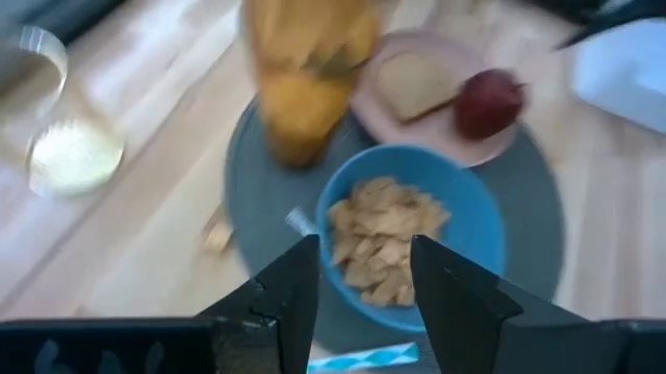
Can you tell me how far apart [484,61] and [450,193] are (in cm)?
21.1

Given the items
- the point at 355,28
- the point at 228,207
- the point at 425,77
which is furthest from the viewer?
the point at 425,77

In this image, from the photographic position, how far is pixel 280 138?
0.286 metres

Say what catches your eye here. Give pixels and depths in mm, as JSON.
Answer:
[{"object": "teal handle", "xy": [363, 356], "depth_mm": 282}]

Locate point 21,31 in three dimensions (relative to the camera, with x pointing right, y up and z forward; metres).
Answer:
(-0.313, 0.158, 0.333)

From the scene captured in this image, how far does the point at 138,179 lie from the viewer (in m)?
0.312

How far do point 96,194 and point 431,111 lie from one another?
0.349 m

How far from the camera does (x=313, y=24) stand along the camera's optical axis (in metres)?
0.248

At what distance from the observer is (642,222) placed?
0.393 meters

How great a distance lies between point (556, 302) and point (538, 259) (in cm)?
4.4

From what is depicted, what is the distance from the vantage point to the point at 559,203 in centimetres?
38.3

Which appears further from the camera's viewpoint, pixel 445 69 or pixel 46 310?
pixel 445 69

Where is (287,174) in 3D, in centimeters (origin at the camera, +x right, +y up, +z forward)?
(-4.8, 1.6, 33.8)

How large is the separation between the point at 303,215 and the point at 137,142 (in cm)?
17.6

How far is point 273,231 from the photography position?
31.2 centimetres

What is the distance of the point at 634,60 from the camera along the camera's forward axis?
0.390 meters

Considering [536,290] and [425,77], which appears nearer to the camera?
[536,290]

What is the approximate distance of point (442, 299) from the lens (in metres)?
0.081
